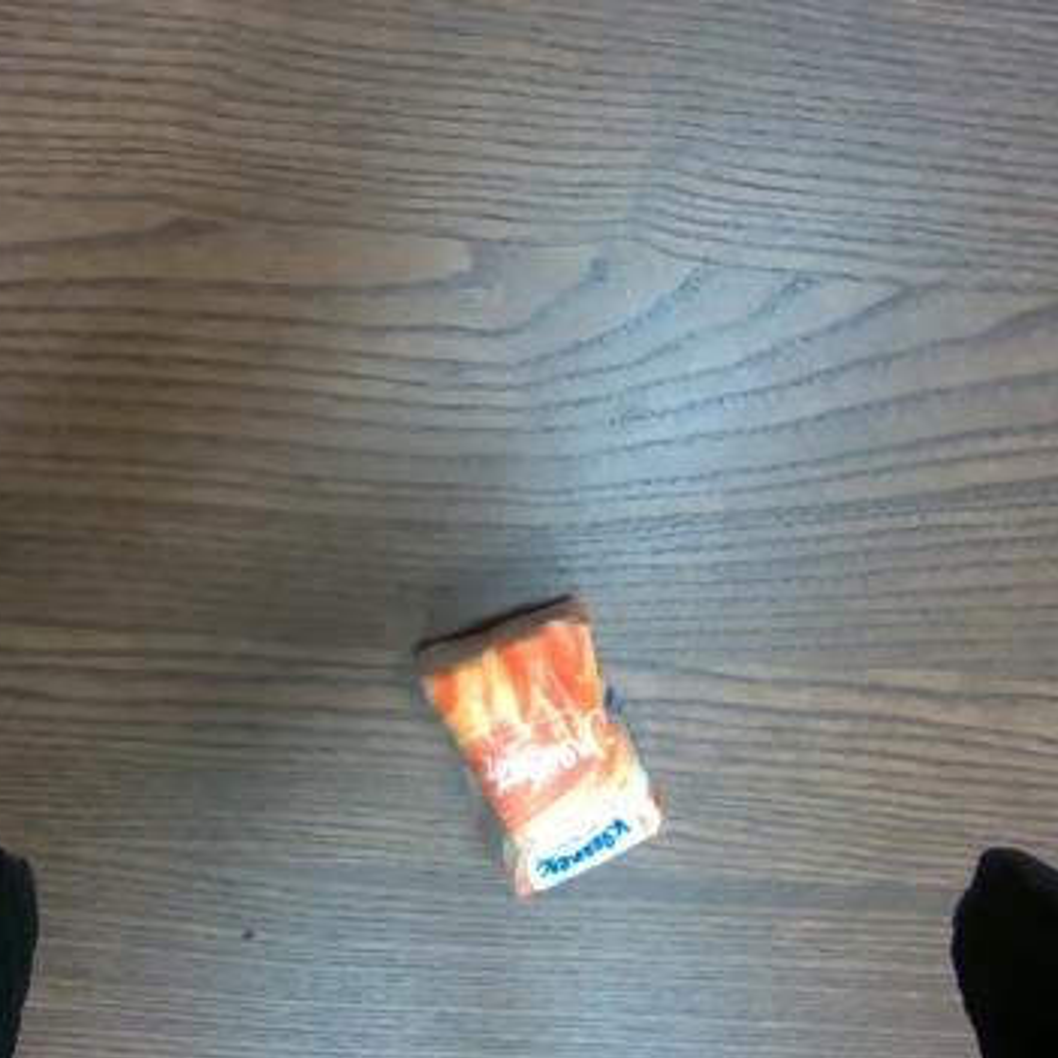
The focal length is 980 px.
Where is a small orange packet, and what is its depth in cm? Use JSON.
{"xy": [513, 676], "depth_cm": 27.5}
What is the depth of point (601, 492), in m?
0.300
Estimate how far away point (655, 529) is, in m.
0.303
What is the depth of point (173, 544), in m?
0.294
